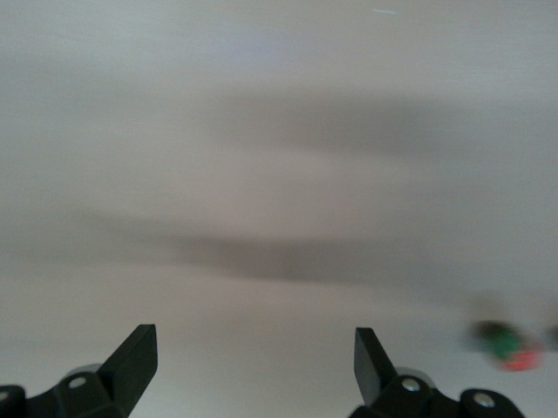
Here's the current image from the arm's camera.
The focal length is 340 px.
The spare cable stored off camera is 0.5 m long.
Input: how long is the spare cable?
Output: 0.5 m
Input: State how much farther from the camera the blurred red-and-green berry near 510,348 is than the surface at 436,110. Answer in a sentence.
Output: Relative to the camera, the blurred red-and-green berry near 510,348 is deeper than the surface at 436,110 by 5.8 cm.
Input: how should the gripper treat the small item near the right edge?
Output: Close slowly and use light force, since it looks like a soft berry that could bruise.
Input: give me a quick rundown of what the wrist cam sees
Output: Two black gripper fingers come in from the bottom edge over a plain, pale greyish surface with soft, blurry shadows. A small, out-of-focus red and green object sits at the lower right, with another dark shape partly cut off at the right edge.
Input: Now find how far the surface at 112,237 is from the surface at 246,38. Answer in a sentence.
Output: Measured in 3D, the distance from the surface at 246,38 to the surface at 112,237 is 15.8 cm.
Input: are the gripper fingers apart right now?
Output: Yes, they're apart.
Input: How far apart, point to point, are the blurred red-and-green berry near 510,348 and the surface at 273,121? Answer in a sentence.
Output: A straight line from the blurred red-and-green berry near 510,348 to the surface at 273,121 would be 25.3 cm long.
